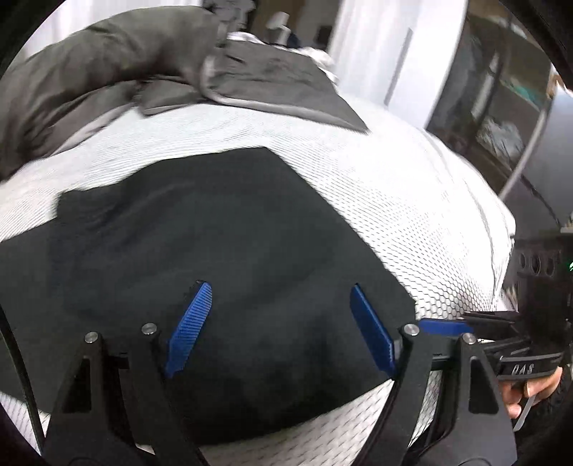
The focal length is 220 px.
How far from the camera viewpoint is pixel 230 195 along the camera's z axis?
22.0cm

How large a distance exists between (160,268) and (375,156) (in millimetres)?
492

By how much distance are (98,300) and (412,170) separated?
0.61m

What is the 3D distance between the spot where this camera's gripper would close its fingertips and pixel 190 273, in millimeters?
72

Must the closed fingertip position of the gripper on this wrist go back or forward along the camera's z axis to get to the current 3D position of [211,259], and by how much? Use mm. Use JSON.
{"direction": "forward", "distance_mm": 39}

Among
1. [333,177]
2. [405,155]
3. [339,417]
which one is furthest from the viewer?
[405,155]

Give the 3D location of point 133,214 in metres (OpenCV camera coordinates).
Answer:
(-0.133, -0.018, 0.171)

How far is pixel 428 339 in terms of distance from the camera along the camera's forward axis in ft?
0.20

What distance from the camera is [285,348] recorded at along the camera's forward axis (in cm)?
13.5

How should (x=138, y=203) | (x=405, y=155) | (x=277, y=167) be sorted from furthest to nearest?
(x=405, y=155) > (x=277, y=167) > (x=138, y=203)

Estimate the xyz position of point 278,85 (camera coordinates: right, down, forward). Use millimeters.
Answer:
(1, -480, 595)

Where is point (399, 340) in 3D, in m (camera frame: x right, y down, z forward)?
(0.045, 0.040, 0.066)

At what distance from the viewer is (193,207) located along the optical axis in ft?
0.65

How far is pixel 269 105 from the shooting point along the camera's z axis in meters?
0.52

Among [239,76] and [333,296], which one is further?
[239,76]

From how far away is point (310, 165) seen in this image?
14.76 inches

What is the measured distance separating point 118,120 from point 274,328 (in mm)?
642

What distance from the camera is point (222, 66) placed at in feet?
1.80

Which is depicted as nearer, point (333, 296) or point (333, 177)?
point (333, 296)

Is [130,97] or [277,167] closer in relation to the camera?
[277,167]

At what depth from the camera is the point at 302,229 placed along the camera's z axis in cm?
20.7

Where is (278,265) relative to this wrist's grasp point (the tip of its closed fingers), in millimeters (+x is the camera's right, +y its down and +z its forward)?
(0, -9, 47)

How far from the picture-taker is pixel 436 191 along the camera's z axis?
0.41m

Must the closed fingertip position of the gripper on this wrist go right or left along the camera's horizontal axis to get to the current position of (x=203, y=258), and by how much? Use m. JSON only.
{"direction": "left", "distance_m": 0.059}

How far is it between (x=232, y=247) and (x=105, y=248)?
0.11 meters

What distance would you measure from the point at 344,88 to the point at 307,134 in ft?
6.62
